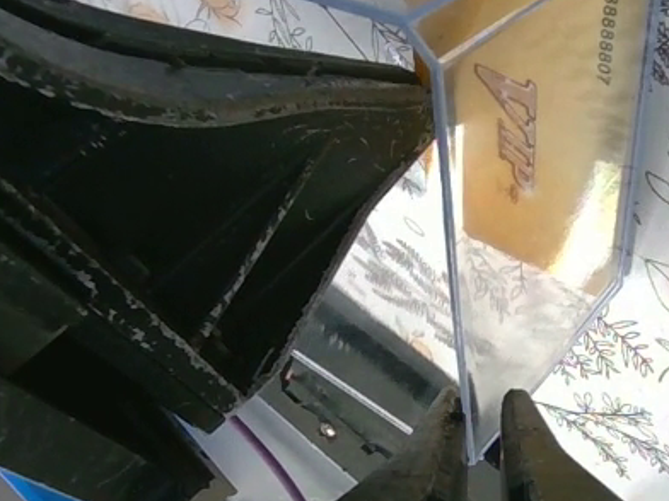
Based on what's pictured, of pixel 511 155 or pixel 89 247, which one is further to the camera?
pixel 511 155

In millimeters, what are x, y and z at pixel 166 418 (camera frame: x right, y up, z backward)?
(-29, -30, -138)

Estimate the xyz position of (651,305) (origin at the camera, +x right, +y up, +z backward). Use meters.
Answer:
(0.077, -0.013, -0.169)

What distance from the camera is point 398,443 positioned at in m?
0.33

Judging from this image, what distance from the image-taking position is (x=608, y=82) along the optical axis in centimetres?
13.8

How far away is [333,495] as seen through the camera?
0.45 m

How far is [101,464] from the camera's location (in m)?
0.12

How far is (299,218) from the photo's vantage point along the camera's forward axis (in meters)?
0.15

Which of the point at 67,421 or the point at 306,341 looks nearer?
the point at 67,421

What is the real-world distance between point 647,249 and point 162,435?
10.9 centimetres

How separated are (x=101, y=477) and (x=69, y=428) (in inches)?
0.55

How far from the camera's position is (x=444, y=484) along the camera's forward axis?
0.10 m

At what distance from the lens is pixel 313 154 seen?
14.4 centimetres

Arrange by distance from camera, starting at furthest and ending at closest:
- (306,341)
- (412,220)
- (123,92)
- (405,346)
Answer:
(306,341) > (405,346) > (412,220) > (123,92)

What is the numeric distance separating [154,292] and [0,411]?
0.119ft

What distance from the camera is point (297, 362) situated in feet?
1.18
